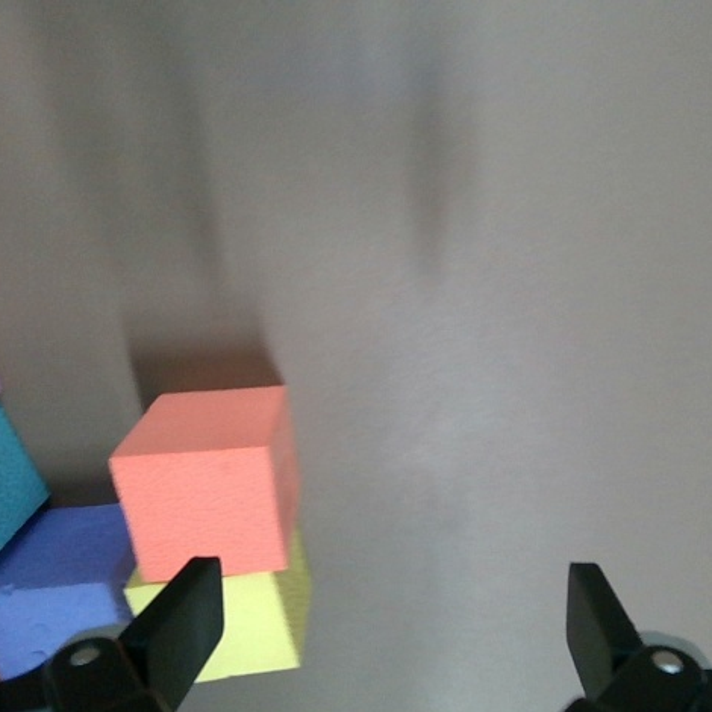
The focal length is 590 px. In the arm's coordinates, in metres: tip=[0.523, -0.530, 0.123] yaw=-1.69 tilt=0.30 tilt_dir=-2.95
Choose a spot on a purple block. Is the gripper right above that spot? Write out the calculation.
Purple block: pixel (53, 583)
Going straight down, the gripper lands at: (385, 400)
Error right in the picture ≈ -0.144 m
Error up in the picture ≈ -0.052 m
Picture right, in the arm's axes = (cos(yaw), sin(yaw)) = (cos(-1.69), sin(-1.69)) = (-0.119, -0.993)
Picture up, in the arm's axes = (-sin(yaw), cos(yaw)) = (0.993, -0.119)
Move = error right × picture right + error up × picture up = -0.144 × (-0.119, -0.993) + (-0.052) × (0.993, -0.119) = (-0.034, 0.149) m
Goal = tip + move = (0.523, -0.530) + (-0.034, 0.149) = (0.489, -0.381) m
Distance to move = √((-0.034)² + 0.149²) = 0.153 m
Lined up (within 0.02 m)? 0.153 ≥ 0.02, so no
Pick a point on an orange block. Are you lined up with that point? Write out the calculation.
Orange block: pixel (205, 470)
Going straight down, the gripper lands at: (385, 400)
Error right in the picture ≈ -0.071 m
Error up in the picture ≈ 0.002 m
Picture right, in the arm's axes = (cos(yaw), sin(yaw)) = (cos(-1.69), sin(-1.69)) = (-0.119, -0.993)
Picture up, in the arm's axes = (-sin(yaw), cos(yaw)) = (0.993, -0.119)
Move = error right × picture right + error up × picture up = -0.071 × (-0.119, -0.993) + 0.002 × (0.993, -0.119) = (0.010, 0.070) m
Goal = tip + move = (0.523, -0.530) + (0.010, 0.070) = (0.533, -0.460) m
Distance to move = √(0.010² + 0.070²) = 0.071 m
Lined up (within 0.02 m)? 0.071 ≥ 0.02, so no
